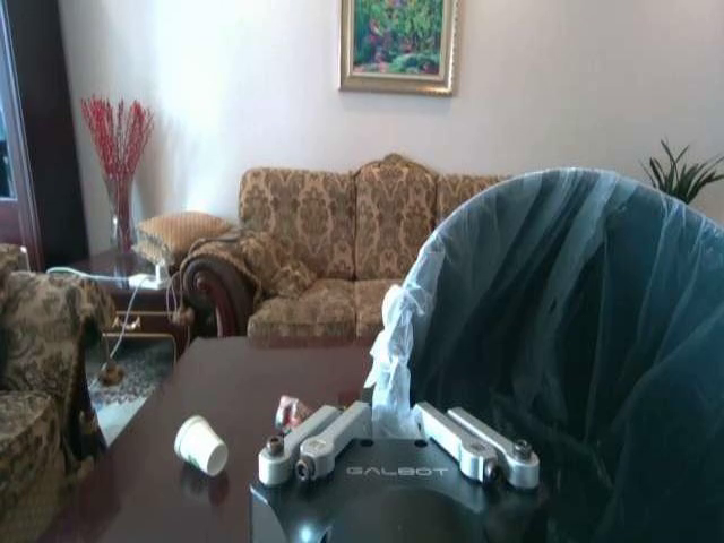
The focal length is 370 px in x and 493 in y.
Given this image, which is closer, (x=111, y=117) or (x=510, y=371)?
(x=510, y=371)

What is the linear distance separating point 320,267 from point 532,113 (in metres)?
1.73

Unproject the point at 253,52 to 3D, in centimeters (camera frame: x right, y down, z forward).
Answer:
(-74.5, -111.2, 245.8)

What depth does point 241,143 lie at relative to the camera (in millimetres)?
2546

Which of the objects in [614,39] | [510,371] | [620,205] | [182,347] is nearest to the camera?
[620,205]

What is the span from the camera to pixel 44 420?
1.12m

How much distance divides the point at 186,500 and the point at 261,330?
1068mm

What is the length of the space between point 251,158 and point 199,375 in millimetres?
1660

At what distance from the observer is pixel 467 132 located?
2.63m

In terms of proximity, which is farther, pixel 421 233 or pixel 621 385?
pixel 421 233

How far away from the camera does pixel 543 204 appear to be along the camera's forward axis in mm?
225

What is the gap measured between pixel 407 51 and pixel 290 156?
38.34 inches

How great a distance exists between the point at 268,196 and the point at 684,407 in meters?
2.29

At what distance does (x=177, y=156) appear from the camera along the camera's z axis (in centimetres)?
253.4

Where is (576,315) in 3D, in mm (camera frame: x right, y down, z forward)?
(139, 20, 241)

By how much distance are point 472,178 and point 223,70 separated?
5.739 feet

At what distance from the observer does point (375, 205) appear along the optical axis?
2.38 m

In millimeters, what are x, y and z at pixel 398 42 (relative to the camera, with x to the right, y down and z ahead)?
(228, -1181, 2495)

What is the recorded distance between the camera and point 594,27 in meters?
2.56

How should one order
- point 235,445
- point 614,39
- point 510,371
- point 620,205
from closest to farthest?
point 620,205
point 510,371
point 235,445
point 614,39

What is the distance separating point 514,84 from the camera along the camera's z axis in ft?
8.50

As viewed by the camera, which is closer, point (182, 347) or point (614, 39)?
point (182, 347)

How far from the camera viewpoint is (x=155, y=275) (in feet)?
6.17
